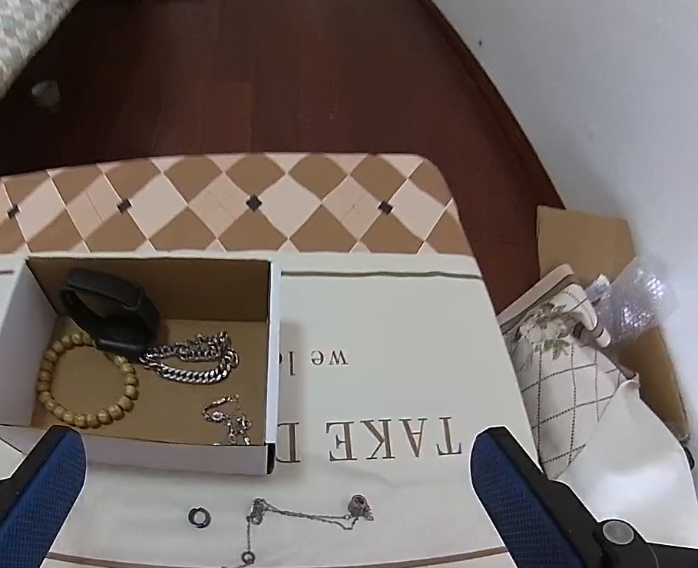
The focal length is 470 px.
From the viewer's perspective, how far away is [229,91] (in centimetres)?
128.7

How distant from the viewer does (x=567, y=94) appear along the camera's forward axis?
3.335 ft

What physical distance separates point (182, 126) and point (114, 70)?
17.63 inches

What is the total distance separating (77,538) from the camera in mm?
235

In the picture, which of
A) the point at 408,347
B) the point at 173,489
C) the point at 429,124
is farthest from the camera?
the point at 429,124

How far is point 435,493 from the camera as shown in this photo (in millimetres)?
298

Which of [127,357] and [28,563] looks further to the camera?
[127,357]

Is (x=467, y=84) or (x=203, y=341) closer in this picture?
(x=203, y=341)

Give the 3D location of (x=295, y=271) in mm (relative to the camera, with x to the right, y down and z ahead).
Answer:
(-44, -10, 385)

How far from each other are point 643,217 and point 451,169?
0.55m

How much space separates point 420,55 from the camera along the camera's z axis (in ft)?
5.21

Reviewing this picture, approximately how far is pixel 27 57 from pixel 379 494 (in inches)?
36.14

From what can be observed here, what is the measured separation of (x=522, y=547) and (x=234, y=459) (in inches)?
7.87

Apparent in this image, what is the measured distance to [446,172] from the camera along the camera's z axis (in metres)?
1.21

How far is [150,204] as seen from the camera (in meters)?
0.40

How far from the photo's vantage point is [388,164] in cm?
48.1

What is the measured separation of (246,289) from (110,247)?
146mm

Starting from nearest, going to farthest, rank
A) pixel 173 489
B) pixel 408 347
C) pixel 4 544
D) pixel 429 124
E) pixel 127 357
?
1. pixel 4 544
2. pixel 173 489
3. pixel 127 357
4. pixel 408 347
5. pixel 429 124

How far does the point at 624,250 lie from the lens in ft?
2.60

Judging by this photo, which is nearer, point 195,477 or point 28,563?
point 28,563

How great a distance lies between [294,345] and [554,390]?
46.6 cm

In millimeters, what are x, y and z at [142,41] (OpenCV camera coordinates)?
(-712, -887, 1434)

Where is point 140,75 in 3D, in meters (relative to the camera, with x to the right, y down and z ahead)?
(-0.640, -0.672, 1.297)
